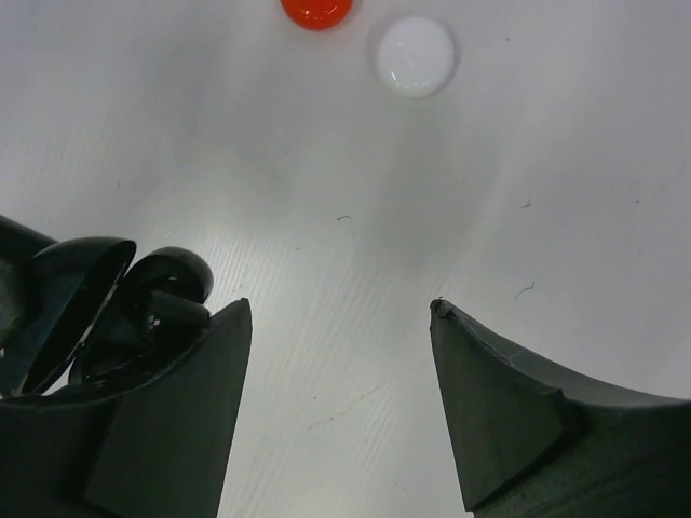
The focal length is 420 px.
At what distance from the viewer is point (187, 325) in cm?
10.7

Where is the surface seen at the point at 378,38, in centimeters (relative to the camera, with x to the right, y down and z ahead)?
(2.2, -14.6, 27.6)

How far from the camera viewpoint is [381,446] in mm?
318

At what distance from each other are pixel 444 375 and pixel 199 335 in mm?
73

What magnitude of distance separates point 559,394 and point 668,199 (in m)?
0.280

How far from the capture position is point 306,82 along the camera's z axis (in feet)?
0.931

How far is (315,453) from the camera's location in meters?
0.324

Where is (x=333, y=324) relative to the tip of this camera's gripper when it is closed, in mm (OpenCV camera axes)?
(-7, 30, 158)

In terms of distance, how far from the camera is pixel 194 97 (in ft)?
0.958

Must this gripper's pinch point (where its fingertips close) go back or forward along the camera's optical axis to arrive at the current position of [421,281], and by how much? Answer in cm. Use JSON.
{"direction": "forward", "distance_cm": 14.7}

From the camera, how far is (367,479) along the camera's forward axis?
0.324 meters

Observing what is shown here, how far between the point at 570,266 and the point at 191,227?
26.8cm

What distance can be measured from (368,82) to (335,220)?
3.74 inches

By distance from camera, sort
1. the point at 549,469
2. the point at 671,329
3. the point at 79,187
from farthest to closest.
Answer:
the point at 79,187, the point at 671,329, the point at 549,469

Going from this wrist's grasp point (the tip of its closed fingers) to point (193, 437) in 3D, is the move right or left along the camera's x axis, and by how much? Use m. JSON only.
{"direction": "left", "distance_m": 0.031}

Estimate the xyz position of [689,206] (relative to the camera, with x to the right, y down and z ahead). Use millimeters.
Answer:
(226, -35, 274)

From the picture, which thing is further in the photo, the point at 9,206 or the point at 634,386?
the point at 9,206

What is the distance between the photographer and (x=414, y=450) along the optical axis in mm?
316

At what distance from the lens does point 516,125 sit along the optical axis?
0.276 metres

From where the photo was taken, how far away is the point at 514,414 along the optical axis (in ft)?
0.254

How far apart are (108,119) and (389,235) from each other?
21.8 cm

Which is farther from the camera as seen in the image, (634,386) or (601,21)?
(634,386)

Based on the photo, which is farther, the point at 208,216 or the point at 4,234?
the point at 208,216

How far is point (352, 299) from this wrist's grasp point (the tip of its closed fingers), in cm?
15.4

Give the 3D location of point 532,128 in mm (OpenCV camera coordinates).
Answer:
(123, -87, 275)

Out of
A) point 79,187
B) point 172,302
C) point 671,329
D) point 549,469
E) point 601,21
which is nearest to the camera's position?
point 549,469

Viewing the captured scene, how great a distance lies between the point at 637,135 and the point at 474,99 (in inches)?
4.23
